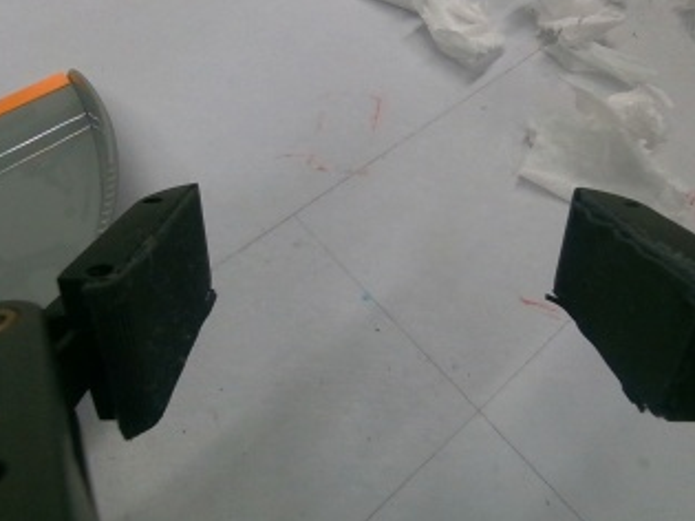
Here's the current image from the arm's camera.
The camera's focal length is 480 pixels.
Q1. Straight-line distance, pixel [587, 87] to pixel [248, 360]?
(a) 18.1 centimeters
(b) 35.2 centimeters
A1. a

Q2. How far does the camera sit from pixel [135, 144]?
(a) 19.6 centimeters
(b) 34.5 centimeters
A2. a

Q3. From where this photo was taken, how far away is pixel [517, 336]?
(a) 15.4 centimeters
(b) 7.5 centimeters
A3. a

Q4. I want to know how far pixel [248, 360] is from the camera.
(a) 15.2 centimeters
(b) 7.7 centimeters
A4. a

Q5. How far back from the lens is pixel [148, 371]?
(a) 83.5 centimeters
(b) 17.3 centimeters
(c) 7.9 centimeters
(d) 38.0 centimeters
A5. c

